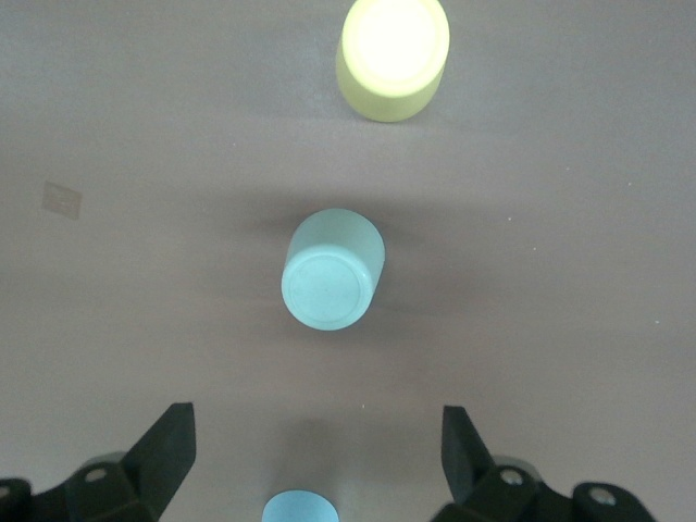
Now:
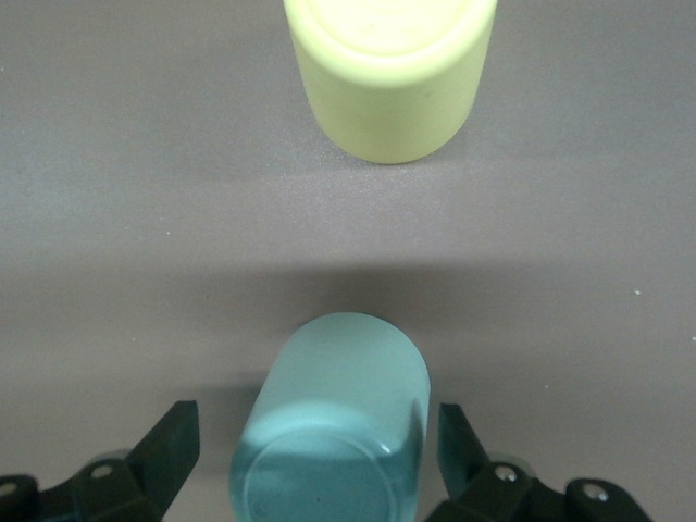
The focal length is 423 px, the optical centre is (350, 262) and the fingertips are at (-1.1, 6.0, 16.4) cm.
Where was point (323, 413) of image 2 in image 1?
[333, 250]
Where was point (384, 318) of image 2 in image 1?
[365, 215]
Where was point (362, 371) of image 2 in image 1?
[352, 238]
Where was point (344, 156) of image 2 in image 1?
[352, 112]
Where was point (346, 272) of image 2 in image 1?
[345, 184]
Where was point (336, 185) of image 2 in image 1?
[345, 129]
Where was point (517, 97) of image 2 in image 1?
[462, 91]
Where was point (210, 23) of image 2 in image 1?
[277, 8]
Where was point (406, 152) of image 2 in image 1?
[390, 118]
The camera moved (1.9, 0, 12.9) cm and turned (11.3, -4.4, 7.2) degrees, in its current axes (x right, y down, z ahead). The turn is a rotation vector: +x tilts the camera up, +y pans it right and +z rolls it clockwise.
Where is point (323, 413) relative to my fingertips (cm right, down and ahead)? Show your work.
In image 1: (333, 250)
Lens distortion: small
With the camera's turn undone = (333, 250) rotated by (-11.3, 4.4, -7.2) degrees = (369, 334)
Parallax in y = 334 - 413 = -79 px
Pixels from centre = 334 - 262 = 72 px
Depth = (focal length * move down - pixels from centre * move ahead) / parallax = (423 * 0 - 72 * 12.9) / (-79) = (0 - 928.8) / (-79) = -928.8 / (-79) = 11.8 cm
Right of the camera = (x - centre x) * depth / focal length = (323 - 350) * 11.8 / 423 = -0.8 cm
Down from the camera = (y - centre y) * depth / focal length = (413 - 262) * 11.8 / 423 = 4.2 cm
Offset = (right, down, depth) - fingertips = (-0.8, 4.2, 11.8) - (-1.1, 6.0, 16.4) = (0.3, -1.8, -4.6) cm
Would closing now pinch that exact spot? no
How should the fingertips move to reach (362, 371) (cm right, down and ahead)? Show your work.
In image 1: (352, 238)
Lens distortion: small
With the camera's turn undone = (352, 238) rotated by (-11.3, 4.4, -7.2) degrees = (387, 320)
Parallax in y = 320 - 371 = -51 px
Pixels from centre = 320 - 262 = 58 px
Depth = (focal length * move down - pixels from centre * move ahead) / parallax = (423 * 0 - 58 * 12.9) / (-51) = (0 - 748.2) / (-51) = -748.2 / (-51) = 14.7 cm
Right of the camera = (x - centre x) * depth / focal length = (362 - 350) * 14.7 / 423 = 0.4 cm
Down from the camera = (y - centre y) * depth / focal length = (371 - 262) * 14.7 / 423 = 3.8 cm
Offset = (right, down, depth) - fingertips = (0.4, 3.8, 14.7) - (-1.1, 6.0, 16.4) = (1.5, -2.2, -1.7) cm
Would closing now pinch that exact spot? no
